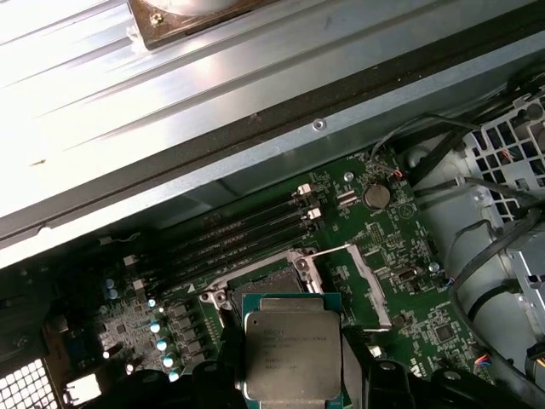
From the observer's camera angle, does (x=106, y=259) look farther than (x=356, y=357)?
Yes

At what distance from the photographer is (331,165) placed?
0.280m

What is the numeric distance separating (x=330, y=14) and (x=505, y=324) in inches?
12.28

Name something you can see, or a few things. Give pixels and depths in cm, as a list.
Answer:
- cpu cover [373, 285]: 27.0 cm

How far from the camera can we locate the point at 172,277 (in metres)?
0.276

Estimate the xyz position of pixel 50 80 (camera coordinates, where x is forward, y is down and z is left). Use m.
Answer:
(0.307, -0.119, 0.205)

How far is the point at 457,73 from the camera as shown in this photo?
13.1 centimetres

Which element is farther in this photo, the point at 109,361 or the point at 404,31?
the point at 404,31

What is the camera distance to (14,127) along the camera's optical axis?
0.304 metres

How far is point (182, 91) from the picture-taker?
305 millimetres

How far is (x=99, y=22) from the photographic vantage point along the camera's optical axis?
31.1 cm

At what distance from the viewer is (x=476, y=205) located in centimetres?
29.0

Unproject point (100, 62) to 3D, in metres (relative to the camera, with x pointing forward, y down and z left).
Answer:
(0.308, -0.135, 0.160)

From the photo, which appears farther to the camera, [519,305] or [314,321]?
[519,305]

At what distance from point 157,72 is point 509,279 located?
14.08 inches

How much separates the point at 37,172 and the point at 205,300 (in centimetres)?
19.4

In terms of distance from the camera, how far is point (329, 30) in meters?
0.306

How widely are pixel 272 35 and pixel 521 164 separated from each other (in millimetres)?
229
